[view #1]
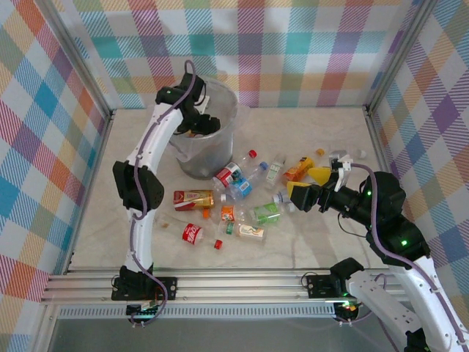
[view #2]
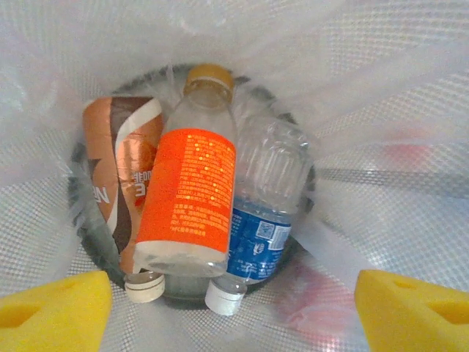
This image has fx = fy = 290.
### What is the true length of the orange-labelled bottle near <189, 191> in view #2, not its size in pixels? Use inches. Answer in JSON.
{"value_in": 6.0}

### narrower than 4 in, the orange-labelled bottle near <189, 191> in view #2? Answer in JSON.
{"value": true}

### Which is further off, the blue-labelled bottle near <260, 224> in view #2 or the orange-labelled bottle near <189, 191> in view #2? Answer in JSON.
{"value": "blue-labelled bottle"}

